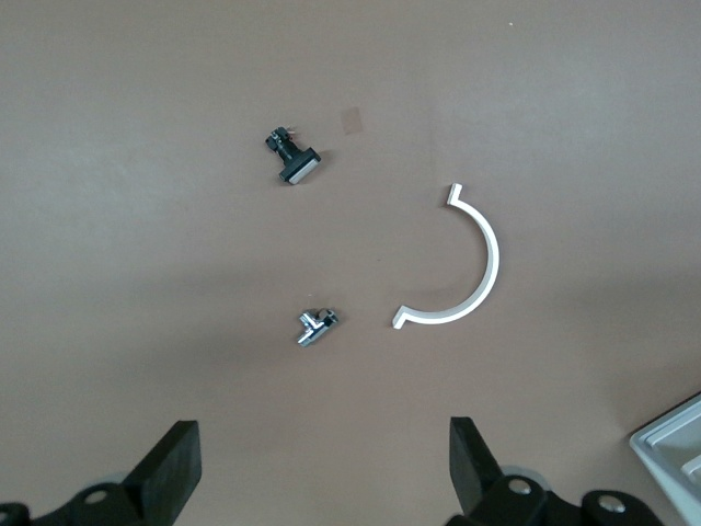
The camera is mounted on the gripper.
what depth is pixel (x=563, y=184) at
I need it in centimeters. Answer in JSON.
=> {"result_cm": 52.3}
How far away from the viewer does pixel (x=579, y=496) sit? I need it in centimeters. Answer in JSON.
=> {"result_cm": 59.5}
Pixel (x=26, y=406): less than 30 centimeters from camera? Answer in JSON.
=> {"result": false}
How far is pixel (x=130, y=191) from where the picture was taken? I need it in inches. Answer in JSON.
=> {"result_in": 21.3}
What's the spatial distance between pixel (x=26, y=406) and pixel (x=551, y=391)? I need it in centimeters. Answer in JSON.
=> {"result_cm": 73.1}
